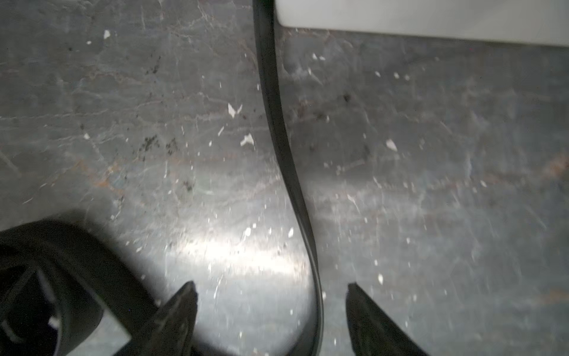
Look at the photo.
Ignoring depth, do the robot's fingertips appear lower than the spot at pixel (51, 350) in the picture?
No
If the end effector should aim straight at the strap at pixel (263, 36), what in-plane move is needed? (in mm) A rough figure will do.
Left by 10 mm, up by 109 mm
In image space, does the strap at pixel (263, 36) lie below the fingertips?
No
